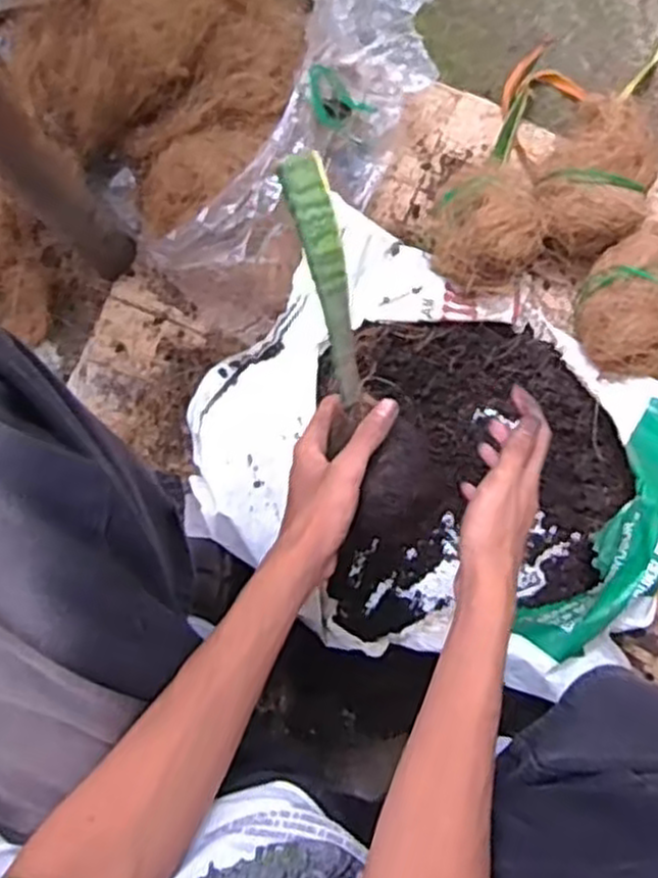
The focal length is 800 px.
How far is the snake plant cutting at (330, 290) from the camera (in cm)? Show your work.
Edge pixels: (290, 155), (360, 400)
Physical size ≈ 17.9 cm
Size in pixels = sqrt((360 - 290)^2 + (400 - 155)^2) = 255 px
Depth = focal length * physical size / size in pixels = 800 * 17.9 / 255 = 56.2 cm
